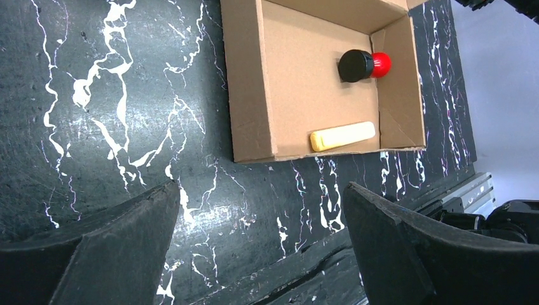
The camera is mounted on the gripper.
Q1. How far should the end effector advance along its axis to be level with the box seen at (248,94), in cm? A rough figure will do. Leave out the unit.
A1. 11

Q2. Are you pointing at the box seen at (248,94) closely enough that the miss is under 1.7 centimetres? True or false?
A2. false

